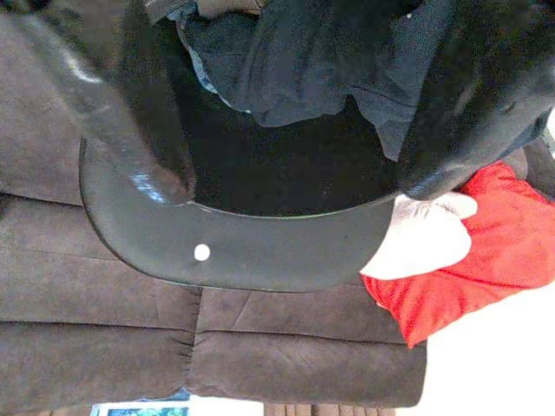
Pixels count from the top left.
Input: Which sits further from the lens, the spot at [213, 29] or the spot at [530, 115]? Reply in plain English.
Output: The spot at [213, 29] is more distant.
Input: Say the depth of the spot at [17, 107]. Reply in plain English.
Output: About 0.568 m.
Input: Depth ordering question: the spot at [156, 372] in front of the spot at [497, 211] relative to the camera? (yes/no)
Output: No.
